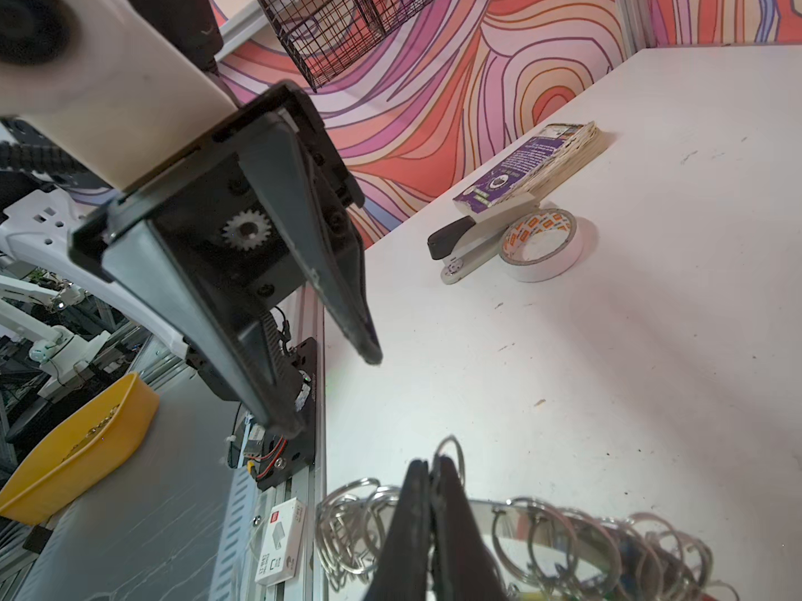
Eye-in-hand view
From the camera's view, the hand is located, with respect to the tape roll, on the left.
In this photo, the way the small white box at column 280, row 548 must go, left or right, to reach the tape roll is right.
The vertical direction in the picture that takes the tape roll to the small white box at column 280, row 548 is down.
